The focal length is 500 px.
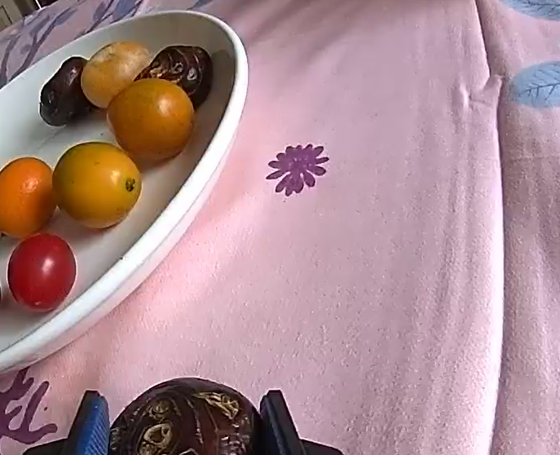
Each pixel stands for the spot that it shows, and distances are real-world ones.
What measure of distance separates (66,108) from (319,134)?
0.503ft

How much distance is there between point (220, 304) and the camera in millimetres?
174

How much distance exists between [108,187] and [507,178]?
0.489 ft

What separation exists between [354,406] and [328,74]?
15.7 centimetres

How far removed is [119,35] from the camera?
0.977 ft

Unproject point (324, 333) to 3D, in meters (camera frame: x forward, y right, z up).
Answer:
(0.153, 0.014, -0.032)

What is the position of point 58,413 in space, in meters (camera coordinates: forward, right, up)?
(0.167, -0.083, -0.070)

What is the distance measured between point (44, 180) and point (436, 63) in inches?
7.45

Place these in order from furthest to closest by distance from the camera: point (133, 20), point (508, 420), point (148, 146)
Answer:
point (133, 20), point (148, 146), point (508, 420)

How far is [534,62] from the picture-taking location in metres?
0.19

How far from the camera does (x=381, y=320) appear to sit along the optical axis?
0.15 meters

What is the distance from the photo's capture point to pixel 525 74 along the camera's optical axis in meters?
0.18

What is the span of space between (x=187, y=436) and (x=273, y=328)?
0.200 ft

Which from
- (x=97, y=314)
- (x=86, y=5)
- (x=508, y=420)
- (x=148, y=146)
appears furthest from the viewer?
(x=86, y=5)

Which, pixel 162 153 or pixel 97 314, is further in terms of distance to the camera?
pixel 162 153

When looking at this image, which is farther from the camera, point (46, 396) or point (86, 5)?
point (86, 5)

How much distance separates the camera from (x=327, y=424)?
0.442ft

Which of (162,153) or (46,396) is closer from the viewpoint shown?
(46,396)

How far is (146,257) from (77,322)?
1.20 inches

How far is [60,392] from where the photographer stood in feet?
0.57

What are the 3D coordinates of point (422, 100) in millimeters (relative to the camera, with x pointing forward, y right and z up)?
(199, 60, 53)

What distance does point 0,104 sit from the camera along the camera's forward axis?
0.31 meters

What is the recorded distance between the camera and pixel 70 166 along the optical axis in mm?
190
